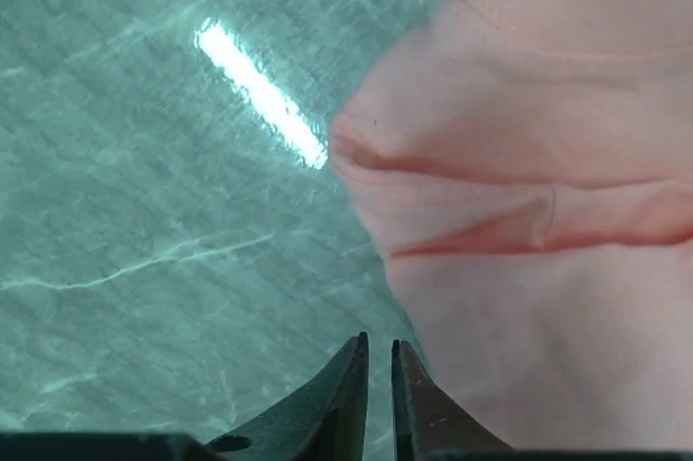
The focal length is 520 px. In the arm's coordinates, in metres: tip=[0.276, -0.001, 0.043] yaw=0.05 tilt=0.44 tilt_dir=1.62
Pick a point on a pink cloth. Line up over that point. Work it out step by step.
Pink cloth: at (579, 163)
Spot straight below the gripper: (384, 295)
Gap right in the image ~ 0.059 m
Gap up in the image ~ 0.048 m
Image right, in the arm's axes = (cos(yaw), sin(yaw)) = (cos(0.05), sin(0.05)) = (0.999, 0.050)
Image up, in the arm's axes = (-sin(yaw), cos(yaw)) = (-0.050, 0.999)
Move = gap right * image right + gap up * image up = 0.059 * (0.999, 0.050) + 0.048 * (-0.050, 0.999) = (0.057, 0.051) m
Target = tip + move = (0.276, -0.001) + (0.057, 0.051) = (0.333, 0.050) m
Distance to move = sqrt(0.057**2 + 0.051**2) = 0.076 m
Lined up before moving (within 0.02 m)? 0.076 >= 0.02, so no
